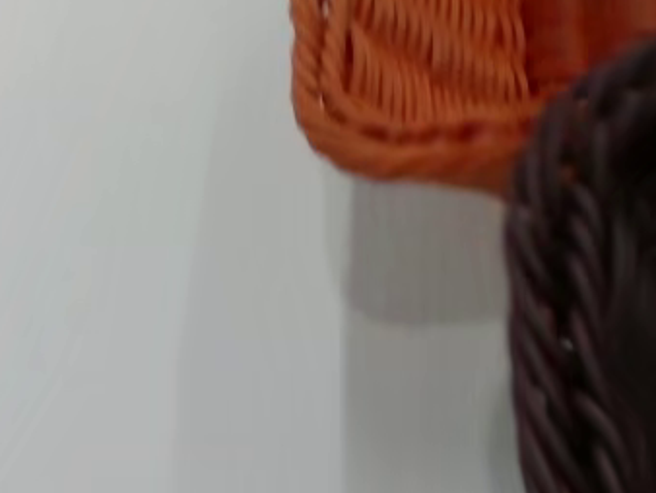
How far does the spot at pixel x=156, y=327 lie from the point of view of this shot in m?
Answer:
0.452 m.
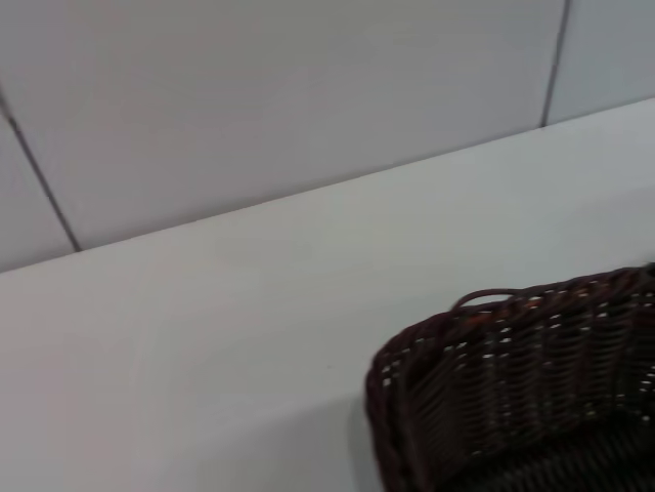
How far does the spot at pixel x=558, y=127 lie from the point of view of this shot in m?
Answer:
0.600 m.
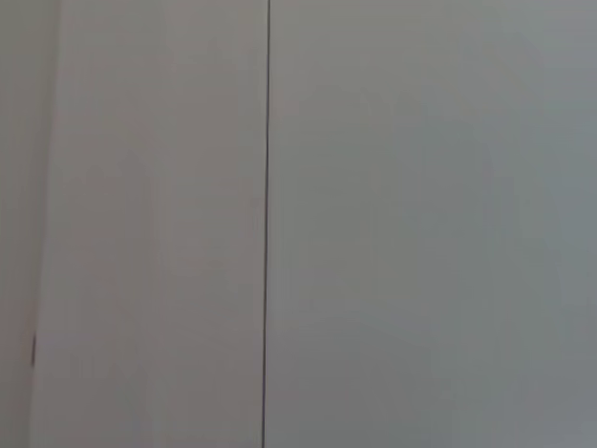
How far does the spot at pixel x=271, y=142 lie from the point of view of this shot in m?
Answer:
0.624 m.
